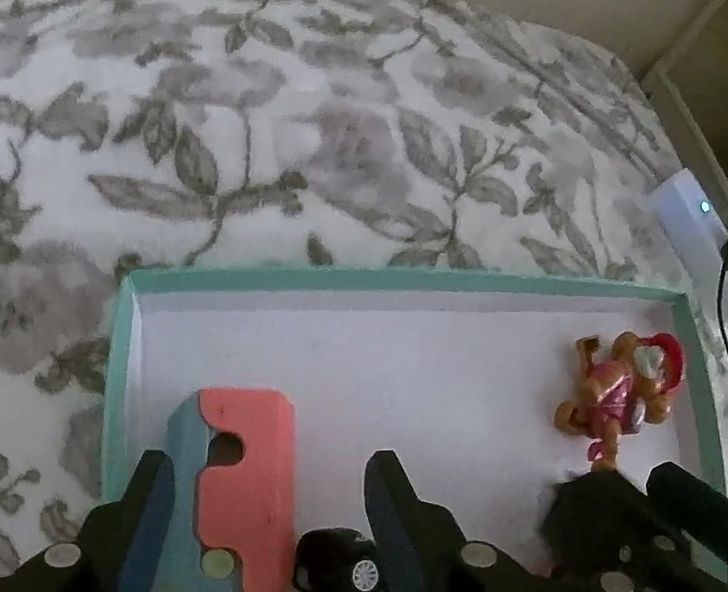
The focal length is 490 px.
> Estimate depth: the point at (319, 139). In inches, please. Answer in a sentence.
Relative to the camera, the point at (319, 139) sits at a depth of 9.0 in.
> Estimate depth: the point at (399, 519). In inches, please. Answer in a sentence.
Relative to the camera, the point at (399, 519) sits at a depth of 3.6 in.
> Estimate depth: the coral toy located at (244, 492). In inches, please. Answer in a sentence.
Relative to the camera, the coral toy located at (244, 492) sits at a depth of 5.5 in.
